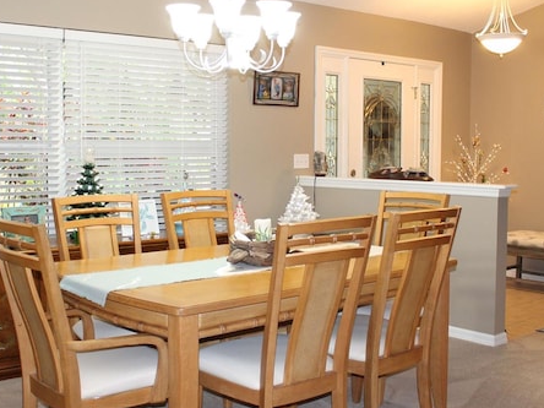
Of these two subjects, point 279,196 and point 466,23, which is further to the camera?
point 466,23

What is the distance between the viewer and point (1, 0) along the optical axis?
167 inches

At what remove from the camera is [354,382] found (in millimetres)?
3652

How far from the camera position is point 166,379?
2.54m

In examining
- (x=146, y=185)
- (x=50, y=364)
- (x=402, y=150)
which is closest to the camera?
(x=50, y=364)

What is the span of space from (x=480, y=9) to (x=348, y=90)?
1464 millimetres

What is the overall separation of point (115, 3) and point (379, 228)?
7.41 ft

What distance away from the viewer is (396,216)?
8.84 ft

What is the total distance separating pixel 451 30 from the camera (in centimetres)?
699

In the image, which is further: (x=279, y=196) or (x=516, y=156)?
(x=516, y=156)

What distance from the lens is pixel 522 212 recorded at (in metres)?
7.02

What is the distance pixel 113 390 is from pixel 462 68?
5.63m

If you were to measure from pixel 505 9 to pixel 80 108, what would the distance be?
403 centimetres

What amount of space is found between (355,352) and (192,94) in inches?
111

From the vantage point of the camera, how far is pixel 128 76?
486 centimetres

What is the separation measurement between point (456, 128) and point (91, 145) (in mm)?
3875

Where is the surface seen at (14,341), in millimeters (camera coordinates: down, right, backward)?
(735, -1382, -3897)

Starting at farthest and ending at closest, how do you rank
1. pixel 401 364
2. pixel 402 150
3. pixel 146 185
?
1. pixel 402 150
2. pixel 146 185
3. pixel 401 364

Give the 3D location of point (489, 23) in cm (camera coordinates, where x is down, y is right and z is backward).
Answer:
(-160, 193, -648)

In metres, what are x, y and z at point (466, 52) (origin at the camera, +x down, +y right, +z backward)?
(-1.49, 1.91, -7.19)

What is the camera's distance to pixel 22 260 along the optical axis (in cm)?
238

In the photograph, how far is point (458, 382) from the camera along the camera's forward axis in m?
3.92

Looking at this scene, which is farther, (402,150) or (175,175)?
(402,150)
